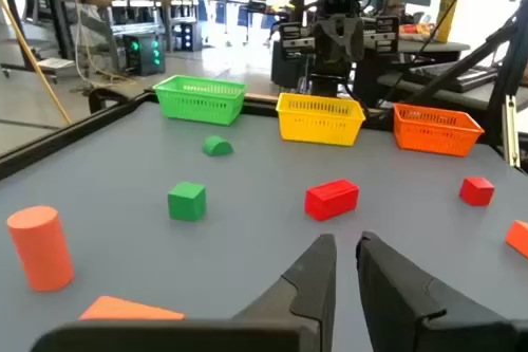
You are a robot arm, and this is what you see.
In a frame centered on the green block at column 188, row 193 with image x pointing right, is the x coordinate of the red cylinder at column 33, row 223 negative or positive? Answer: Negative
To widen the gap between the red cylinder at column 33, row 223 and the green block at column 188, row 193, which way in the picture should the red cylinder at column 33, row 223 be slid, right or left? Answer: Left
